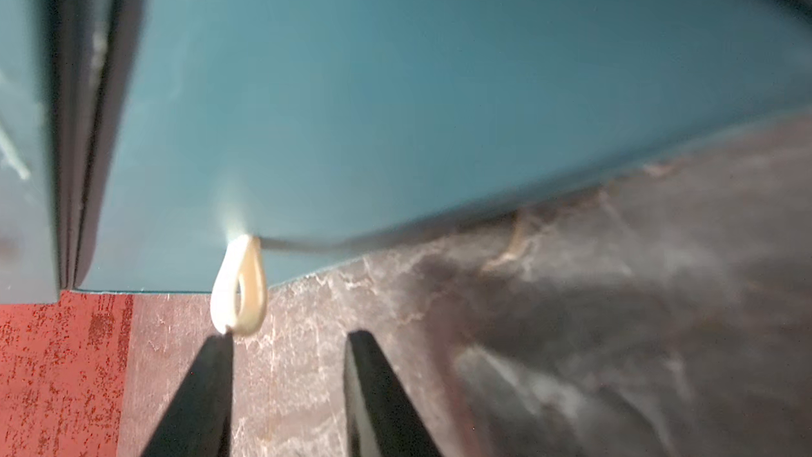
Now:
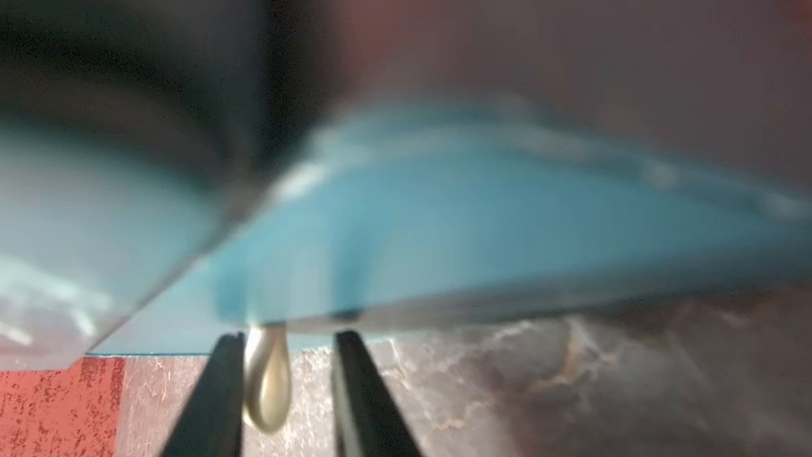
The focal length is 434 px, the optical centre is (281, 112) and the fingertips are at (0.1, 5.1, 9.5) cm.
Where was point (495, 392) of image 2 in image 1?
[451, 280]
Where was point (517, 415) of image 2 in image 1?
[469, 297]
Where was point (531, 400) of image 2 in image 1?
[482, 280]
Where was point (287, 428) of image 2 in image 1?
[271, 350]
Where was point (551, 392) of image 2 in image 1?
[499, 269]
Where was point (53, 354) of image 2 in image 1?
[25, 258]
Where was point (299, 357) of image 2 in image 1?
[283, 286]
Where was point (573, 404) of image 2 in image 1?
[518, 276]
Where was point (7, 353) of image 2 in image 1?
out of view
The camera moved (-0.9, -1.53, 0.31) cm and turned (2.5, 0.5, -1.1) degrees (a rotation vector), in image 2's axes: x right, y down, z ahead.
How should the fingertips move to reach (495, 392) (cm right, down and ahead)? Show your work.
Match in image 1: (451, 280)
Lens distortion: small, but non-square pixels can throw off triangulation
Depth by eye ≈ 9.1 cm
Right of the camera ≈ 4.5 cm
Down from the camera ≈ 5.5 cm
From the fingertips = (right, down, depth) − fingertips = (4.5, 5.5, 9.1) − (0.1, 5.1, 9.5) = (4.4, 0.4, -0.4) cm
Between the fingers? maybe
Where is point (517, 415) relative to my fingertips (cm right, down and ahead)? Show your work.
Match in image 1: (469, 297)
Lens distortion: small
Corrected for the turn = (469, 297) rotated by (-2.5, -0.5, 1.1) degrees = (464, 323)
Disparity in y = 323 − 415 = -92 px
Pixels from centre = 323 − 112 = 211 px
Depth = (focal length × move down − pixels from centre × move ahead) / disparity = (434 × (-1.53) − 211 × 0.31) / (-92) = (-664.02 − 65.41) / (-92) = -729.43 / (-92) = 7.9 cm
Right of the camera ≈ 4.3 cm
Down from the camera ≈ 5.2 cm
From the fingertips = (right, down, depth) − fingertips = (4.3, 5.2, 7.9) − (0.1, 5.1, 9.5) = (4.2, 0.1, -1.6) cm
Between the fingers? maybe
